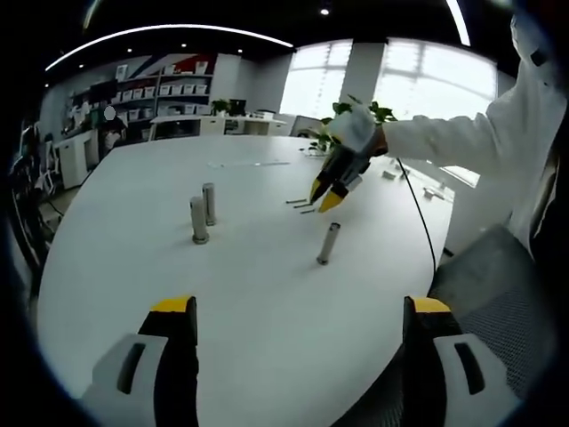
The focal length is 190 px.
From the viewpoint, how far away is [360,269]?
266mm

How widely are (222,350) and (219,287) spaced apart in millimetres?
76

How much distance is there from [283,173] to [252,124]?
3447 mm

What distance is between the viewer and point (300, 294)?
0.210 metres

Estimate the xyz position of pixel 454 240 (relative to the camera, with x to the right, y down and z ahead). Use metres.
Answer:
(1.967, 0.287, 1.729)

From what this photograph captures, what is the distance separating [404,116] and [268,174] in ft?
7.984

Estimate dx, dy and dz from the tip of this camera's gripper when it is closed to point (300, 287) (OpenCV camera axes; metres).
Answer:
(0.001, 0.027, 0.103)

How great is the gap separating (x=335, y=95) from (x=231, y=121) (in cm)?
234.7

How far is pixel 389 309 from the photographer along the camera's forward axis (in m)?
0.206

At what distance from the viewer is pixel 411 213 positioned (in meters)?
0.515

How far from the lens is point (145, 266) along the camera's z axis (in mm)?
178

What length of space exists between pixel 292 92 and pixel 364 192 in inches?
157.89

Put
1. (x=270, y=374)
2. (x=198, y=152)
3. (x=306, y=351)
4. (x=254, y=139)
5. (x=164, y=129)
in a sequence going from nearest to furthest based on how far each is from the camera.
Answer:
(x=270, y=374), (x=306, y=351), (x=198, y=152), (x=254, y=139), (x=164, y=129)

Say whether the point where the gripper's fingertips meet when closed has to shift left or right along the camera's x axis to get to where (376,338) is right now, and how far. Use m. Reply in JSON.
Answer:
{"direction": "right", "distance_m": 0.087}

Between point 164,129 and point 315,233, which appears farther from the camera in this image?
point 164,129

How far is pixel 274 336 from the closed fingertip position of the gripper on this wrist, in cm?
7.6

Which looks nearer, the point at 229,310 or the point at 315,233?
the point at 229,310

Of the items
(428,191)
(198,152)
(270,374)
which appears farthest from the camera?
(428,191)

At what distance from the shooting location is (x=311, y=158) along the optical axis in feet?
2.644

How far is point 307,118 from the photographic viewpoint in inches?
79.93

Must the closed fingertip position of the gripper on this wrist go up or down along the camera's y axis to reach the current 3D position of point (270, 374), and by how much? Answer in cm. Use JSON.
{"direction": "down", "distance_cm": 7.9}

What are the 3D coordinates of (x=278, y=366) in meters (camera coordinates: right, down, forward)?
(-0.017, 0.134, 0.131)

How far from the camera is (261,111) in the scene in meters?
3.452

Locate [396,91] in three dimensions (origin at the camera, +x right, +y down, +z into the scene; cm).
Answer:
(139.2, -176.2, 191.4)

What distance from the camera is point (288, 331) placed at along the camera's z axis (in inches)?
6.50

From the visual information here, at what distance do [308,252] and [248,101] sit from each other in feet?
19.297

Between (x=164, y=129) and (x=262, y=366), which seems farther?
(x=164, y=129)
